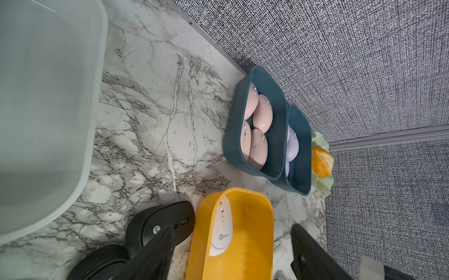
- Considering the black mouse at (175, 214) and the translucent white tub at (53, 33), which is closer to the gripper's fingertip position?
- The black mouse.
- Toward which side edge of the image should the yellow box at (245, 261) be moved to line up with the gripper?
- Left.
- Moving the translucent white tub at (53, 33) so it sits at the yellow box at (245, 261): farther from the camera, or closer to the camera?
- Farther.
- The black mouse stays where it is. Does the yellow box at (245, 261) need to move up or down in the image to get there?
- Up.
